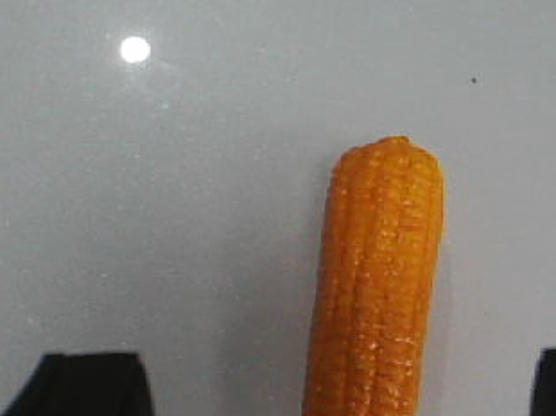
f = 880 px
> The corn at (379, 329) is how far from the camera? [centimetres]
Around 29.6 cm.
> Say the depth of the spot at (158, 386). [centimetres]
Around 32.9 cm.
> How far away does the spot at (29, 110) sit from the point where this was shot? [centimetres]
Around 36.8 cm.
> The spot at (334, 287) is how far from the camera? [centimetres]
Around 30.5 cm.
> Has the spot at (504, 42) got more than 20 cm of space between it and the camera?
Yep.
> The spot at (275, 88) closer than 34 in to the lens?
Yep.
